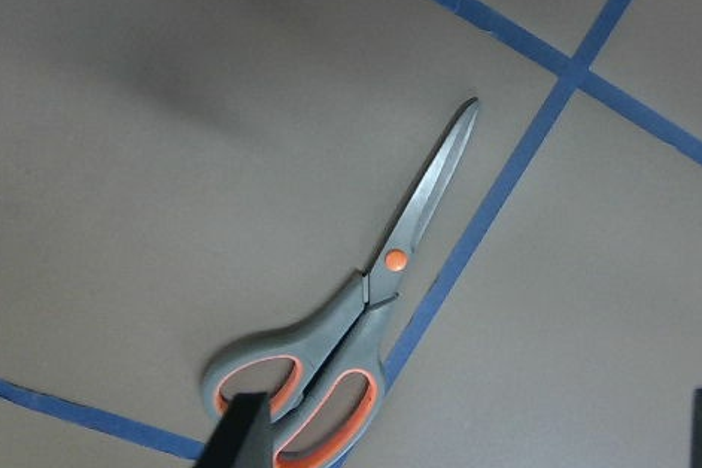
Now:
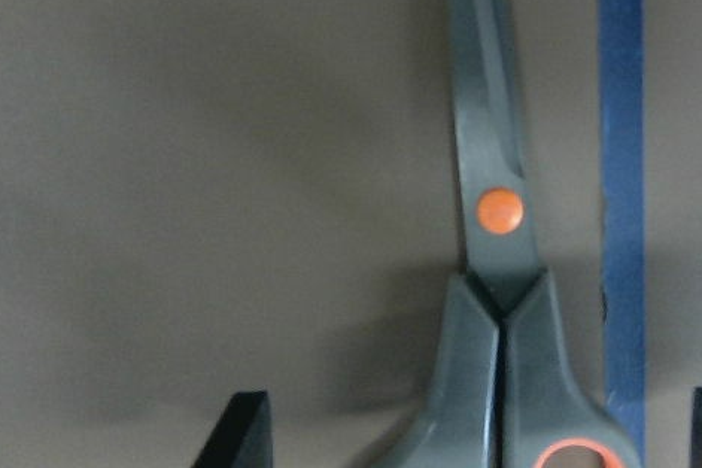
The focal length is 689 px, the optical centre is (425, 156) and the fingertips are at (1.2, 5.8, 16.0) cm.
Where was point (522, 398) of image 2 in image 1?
[354, 342]
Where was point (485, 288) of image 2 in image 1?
[368, 288]
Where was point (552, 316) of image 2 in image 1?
[388, 316]
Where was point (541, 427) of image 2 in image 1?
[354, 358]
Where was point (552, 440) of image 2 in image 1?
[355, 366]
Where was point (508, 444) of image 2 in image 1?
[336, 359]
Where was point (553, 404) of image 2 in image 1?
[364, 351]
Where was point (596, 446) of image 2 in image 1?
[370, 379]
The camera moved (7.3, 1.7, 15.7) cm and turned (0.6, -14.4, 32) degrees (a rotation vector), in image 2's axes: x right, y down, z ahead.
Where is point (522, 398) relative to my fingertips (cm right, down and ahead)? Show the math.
In image 1: (354, 342)
Lens distortion: small
Without the rotation = (354, 342) rotated by (-0.6, 14.4, -32) degrees = (634, 316)
Shift in x = 634 - 522 = 112 px
Pixels from centre = 634 - 425 = 209 px
Depth = (focal length · move right - pixels from centre · move ahead) / shift = (689 · 7.3 - 209 · 15.7) / 112 = (5029.7 - 3281.3) / 112 = 1748.4 / 112 = 15.6 cm
Right of the camera = (x - centre x) · depth / focal length = (522 - 425) · 15.6 / 689 = 2.2 cm
Down from the camera = (y - centre y) · depth / focal length = (398 - 156) · 15.6 / 689 = 5.5 cm
From the fingertips = (right, down, depth) - fingertips = (2.2, 5.5, 15.6) - (1.2, 5.8, 16.0) = (1.0, -0.3, -0.4) cm
Would closing now pinch that exact spot? yes
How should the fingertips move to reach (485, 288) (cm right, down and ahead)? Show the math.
In image 1: (368, 288)
Lens distortion: small
Without the rotation = (368, 288) rotated by (-0.6, 14.4, -32) degrees = (617, 261)
Shift in x = 617 - 485 = 132 px
Pixels from centre = 617 - 425 = 192 px
Depth = (focal length · move right - pixels from centre · move ahead) / shift = (689 · 7.3 - 192 · 15.7) / 132 = (5029.7 - 3014.4) / 132 = 2015.3 / 132 = 15.3 cm
Right of the camera = (x - centre x) · depth / focal length = (485 - 425) · 15.3 / 689 = 1.3 cm
Down from the camera = (y - centre y) · depth / focal length = (288 - 156) · 15.3 / 689 = 2.9 cm
From the fingertips = (right, down, depth) - fingertips = (1.3, 2.9, 15.3) - (1.2, 5.8, 16.0) = (0.1, -2.9, -0.7) cm
Would closing now pinch that exact spot? no
